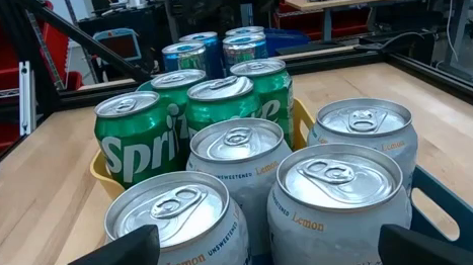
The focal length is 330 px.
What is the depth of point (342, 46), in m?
0.786
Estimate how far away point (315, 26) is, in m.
2.507
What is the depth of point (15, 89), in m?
1.488
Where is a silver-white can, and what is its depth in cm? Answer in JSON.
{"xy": [239, 147], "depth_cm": 18.4}
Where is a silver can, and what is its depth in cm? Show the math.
Position in the image: (365, 121)
Opposite edges: (321, 109), (417, 155)
Size in pixels = sqrt((417 - 321)^2 + (155 - 109)^2) = 106 px
Physical size ≈ 6.2 cm
Distance from the camera = focal length * physical size / size in pixels = 330 * 6.2 / 106 = 19.3 cm
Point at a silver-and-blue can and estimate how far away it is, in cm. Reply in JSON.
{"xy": [208, 36], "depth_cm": 41.2}
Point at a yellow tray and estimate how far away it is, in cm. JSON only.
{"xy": [304, 120], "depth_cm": 32.6}
